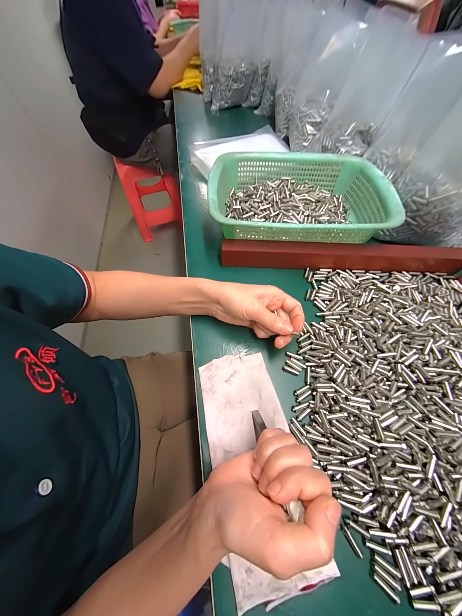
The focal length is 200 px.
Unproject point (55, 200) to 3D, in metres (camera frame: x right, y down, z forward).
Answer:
(-1.071, -0.657, 1.217)

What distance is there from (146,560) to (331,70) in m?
0.836

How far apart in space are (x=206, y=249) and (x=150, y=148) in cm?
98.8

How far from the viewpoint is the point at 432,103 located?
31.1 cm

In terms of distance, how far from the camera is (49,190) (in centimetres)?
116.2

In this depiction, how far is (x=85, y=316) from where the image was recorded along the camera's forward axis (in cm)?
29.4

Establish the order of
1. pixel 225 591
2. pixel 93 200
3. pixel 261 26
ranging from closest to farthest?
pixel 225 591, pixel 261 26, pixel 93 200

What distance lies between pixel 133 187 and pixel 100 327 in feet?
3.495

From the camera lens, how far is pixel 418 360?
24.5cm

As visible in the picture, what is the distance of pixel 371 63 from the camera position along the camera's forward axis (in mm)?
347

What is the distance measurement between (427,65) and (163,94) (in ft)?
3.044

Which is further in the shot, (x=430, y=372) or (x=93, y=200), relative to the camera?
(x=93, y=200)

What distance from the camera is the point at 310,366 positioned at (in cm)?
25.6

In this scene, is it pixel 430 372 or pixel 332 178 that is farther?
pixel 332 178

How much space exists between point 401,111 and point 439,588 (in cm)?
59.3

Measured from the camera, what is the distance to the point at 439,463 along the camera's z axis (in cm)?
18.4

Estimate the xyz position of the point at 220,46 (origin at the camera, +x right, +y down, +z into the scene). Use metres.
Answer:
(-0.032, -0.815, 0.622)

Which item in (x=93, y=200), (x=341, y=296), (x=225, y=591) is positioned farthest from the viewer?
(x=93, y=200)

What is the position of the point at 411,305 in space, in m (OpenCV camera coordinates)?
(0.253, -0.003, 0.280)

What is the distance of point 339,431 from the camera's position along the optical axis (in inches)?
8.12

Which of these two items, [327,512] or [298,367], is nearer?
[327,512]

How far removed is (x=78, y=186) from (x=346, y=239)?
4.973 feet

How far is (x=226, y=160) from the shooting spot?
384 mm
